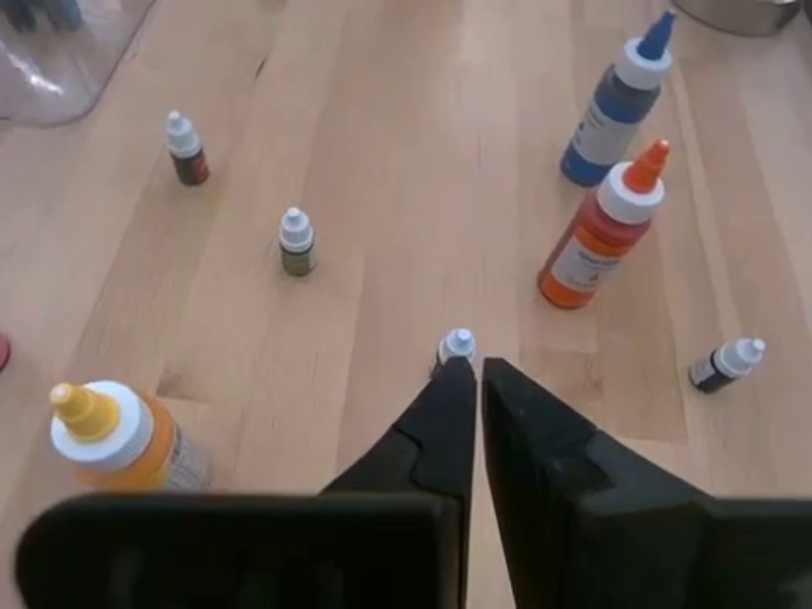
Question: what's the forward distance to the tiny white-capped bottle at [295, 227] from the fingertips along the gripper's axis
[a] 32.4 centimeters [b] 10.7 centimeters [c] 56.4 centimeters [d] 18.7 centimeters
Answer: d

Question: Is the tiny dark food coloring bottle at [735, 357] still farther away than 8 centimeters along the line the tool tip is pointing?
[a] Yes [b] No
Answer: a

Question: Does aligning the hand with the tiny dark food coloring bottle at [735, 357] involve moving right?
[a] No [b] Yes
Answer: b

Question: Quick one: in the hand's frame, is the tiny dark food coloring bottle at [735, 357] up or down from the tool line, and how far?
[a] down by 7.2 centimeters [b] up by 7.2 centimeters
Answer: a

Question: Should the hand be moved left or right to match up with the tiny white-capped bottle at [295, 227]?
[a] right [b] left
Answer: b

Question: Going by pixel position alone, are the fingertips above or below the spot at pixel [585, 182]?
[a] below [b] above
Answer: a

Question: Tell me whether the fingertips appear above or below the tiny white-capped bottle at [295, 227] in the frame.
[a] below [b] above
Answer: a

